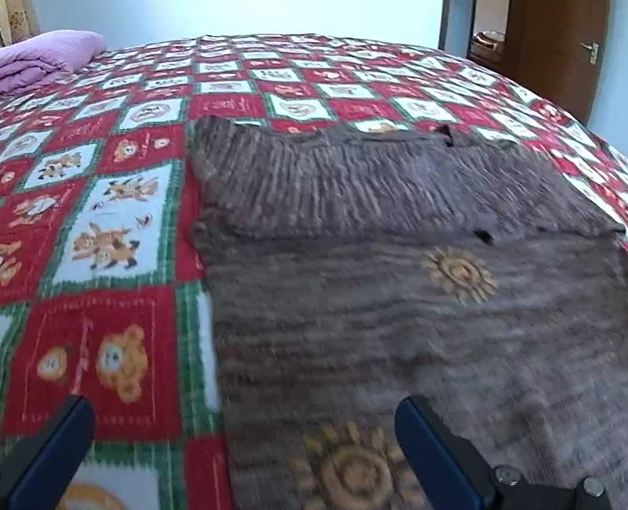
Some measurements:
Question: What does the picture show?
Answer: A gripper's two dark fingers are in front of a brown knit garment with sun-like designs, lying on a bed with a red, white and green teddy bear patterned cover.

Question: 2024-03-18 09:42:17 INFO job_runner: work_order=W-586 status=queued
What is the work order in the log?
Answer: The work order is W-586.

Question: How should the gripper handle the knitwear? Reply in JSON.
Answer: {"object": "brown knit garment", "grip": "pinch a fold of fabric gently", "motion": "lift slowly", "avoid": "snagging or stretching the knit"}

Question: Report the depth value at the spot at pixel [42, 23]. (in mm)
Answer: The photo places the spot at pixel [42, 23] at a depth of 1110 mm.

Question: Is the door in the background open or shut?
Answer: The door is open.

